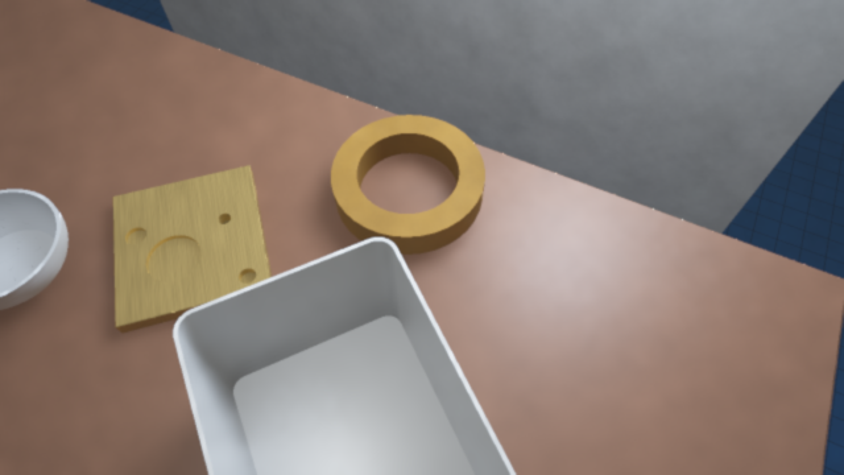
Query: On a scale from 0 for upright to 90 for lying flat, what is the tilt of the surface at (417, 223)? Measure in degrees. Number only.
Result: 90
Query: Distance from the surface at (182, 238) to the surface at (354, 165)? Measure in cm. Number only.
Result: 13
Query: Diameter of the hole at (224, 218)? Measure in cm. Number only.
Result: 1
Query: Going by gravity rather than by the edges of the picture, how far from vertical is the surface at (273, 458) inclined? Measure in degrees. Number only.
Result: 90
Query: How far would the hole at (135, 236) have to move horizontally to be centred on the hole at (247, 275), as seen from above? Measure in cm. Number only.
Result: 9
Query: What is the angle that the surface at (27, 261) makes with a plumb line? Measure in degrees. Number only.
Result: 90
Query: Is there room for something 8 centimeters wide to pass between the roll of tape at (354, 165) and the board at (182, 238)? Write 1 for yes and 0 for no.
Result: 0
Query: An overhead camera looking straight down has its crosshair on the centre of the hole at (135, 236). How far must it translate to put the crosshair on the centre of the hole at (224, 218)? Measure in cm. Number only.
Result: 6
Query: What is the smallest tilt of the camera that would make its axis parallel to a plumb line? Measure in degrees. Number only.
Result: 32
